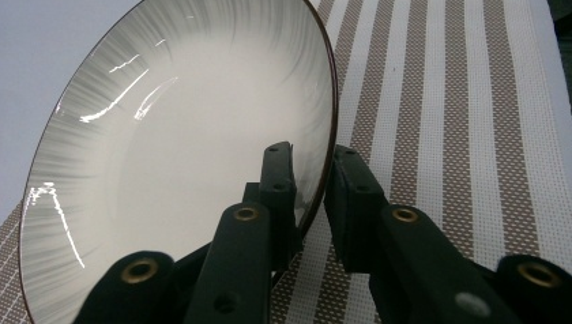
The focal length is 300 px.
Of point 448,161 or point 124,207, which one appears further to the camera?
point 124,207

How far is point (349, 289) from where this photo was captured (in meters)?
0.121

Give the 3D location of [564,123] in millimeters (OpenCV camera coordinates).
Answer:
(132, -18, 139)

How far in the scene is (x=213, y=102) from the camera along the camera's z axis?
0.160 meters

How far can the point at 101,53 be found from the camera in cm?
17.0

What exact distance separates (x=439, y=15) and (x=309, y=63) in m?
0.138

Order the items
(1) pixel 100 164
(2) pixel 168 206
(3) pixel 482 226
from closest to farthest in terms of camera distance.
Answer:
(3) pixel 482 226, (2) pixel 168 206, (1) pixel 100 164

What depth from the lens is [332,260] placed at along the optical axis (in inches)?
5.07

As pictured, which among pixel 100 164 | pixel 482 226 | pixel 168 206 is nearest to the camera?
pixel 482 226

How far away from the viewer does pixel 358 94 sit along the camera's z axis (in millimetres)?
173

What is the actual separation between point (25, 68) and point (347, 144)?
328mm

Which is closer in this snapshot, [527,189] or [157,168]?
[527,189]

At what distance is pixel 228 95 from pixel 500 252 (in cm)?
13.9

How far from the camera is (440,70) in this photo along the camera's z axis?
0.559 feet

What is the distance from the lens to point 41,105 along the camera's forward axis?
24.7 cm

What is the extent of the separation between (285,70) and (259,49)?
23 millimetres

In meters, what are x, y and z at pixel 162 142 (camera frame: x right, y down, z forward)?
(-0.071, -0.011, 0.169)

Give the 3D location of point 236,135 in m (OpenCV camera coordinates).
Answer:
(-0.024, -0.013, 0.146)

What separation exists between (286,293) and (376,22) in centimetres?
18.3

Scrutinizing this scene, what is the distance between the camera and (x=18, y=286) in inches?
6.13

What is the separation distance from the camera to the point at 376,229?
73mm

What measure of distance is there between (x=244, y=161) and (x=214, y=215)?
1.15 inches

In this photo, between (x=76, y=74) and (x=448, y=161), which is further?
(x=76, y=74)
